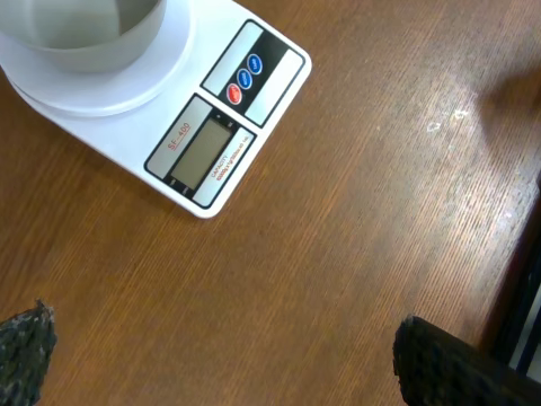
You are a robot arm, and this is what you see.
Is a small leftward camera yaw a good way to centre the white scale at (178, 116)? Answer: yes
Measured horizontally, which side edge of the photo is a longer distance from the white scale at (178, 116): right or left? Answer: right
